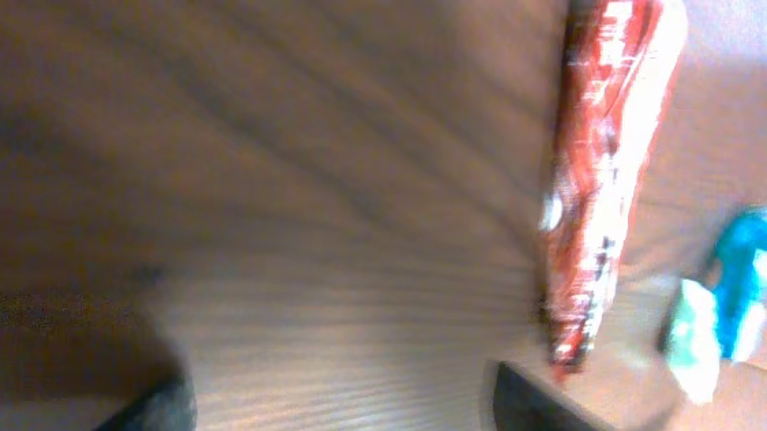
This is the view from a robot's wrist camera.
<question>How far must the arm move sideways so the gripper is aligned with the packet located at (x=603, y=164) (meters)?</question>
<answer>right by 0.108m</answer>
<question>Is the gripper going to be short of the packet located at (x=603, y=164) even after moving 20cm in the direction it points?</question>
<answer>no</answer>
